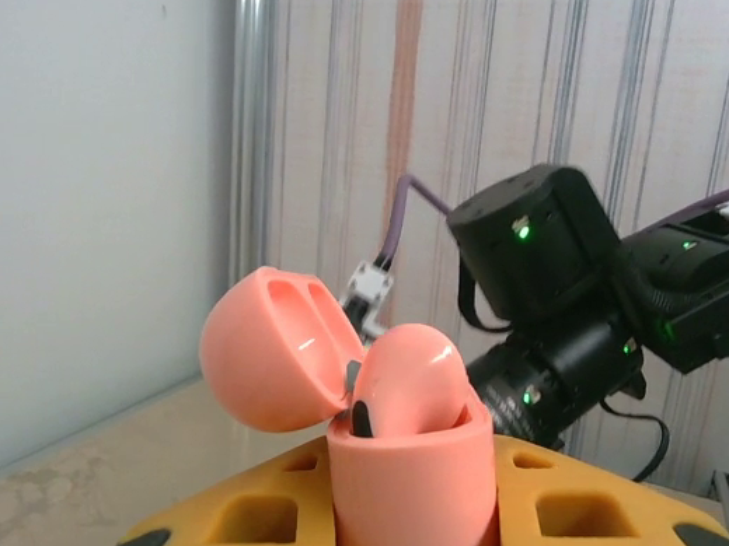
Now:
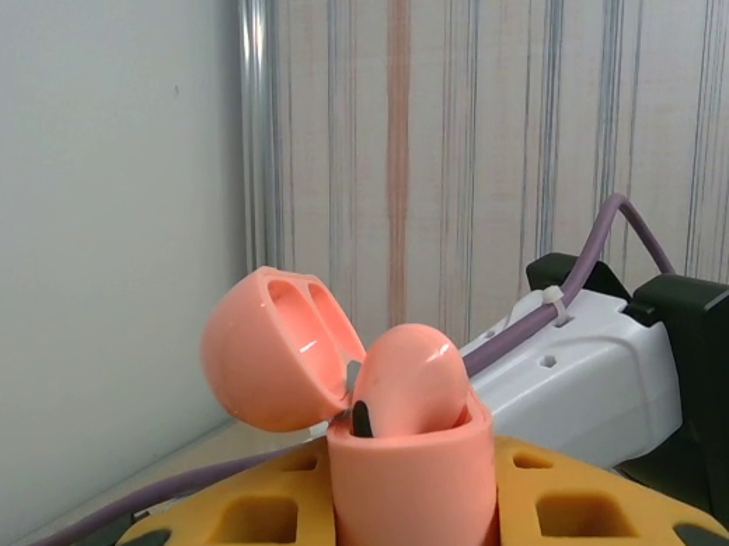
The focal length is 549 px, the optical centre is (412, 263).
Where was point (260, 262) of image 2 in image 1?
[244, 210]
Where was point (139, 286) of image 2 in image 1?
[112, 222]
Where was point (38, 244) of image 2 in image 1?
[0, 164]
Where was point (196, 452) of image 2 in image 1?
[167, 403]
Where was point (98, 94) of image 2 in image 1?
[75, 2]
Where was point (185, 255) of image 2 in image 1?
[165, 193]
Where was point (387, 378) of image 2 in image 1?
moved
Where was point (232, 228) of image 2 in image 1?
[216, 170]
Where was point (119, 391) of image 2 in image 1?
[86, 333]
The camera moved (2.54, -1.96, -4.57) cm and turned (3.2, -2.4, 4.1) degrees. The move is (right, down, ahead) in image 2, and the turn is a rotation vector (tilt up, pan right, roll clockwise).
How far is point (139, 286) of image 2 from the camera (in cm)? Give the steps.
Same point in image 1: (112, 222)
Lens distortion: small
With the camera's turn undone = (112, 222) rotated by (-3.2, 2.4, -4.1) degrees = (141, 273)
Disparity in y = 273 − 286 = -13 px
Pixels from centre = 273 − 263 = 10 px
Depth = (focal length × move down − pixels from centre × move ahead) / disparity = (549 × (-1.96) − 10 × (-4.57)) / (-13) = (-1076.04 − (-45.7)) / (-13) = -1030.34 / (-13) = 79.3 cm
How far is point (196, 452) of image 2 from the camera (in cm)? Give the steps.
Same point in image 1: (167, 403)
Lens distortion: small
With the camera's turn undone = (167, 403) rotated by (-3.2, 2.4, -4.1) degrees = (202, 450)
Disparity in x = 202 − 196 = 6 px, too small to triangulate
Depth by eye ≈ 78.3 cm
